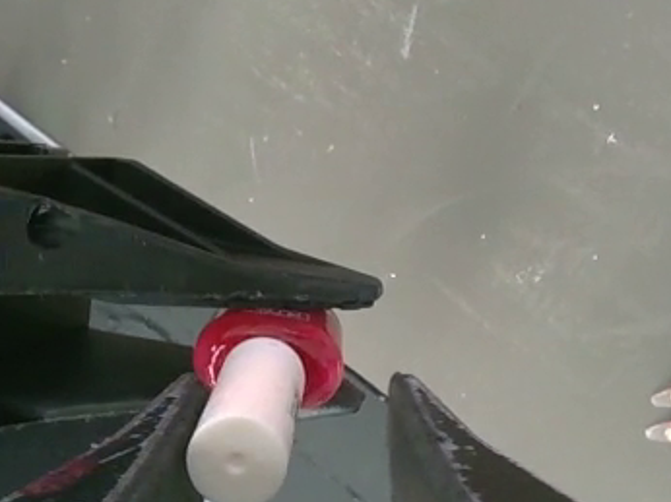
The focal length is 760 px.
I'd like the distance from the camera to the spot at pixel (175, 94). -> Approximately 47.1 cm.
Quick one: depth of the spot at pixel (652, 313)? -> Approximately 37.2 cm.
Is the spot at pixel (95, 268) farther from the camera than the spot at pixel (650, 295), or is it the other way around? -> The spot at pixel (650, 295).
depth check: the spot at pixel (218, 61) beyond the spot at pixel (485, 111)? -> Yes.
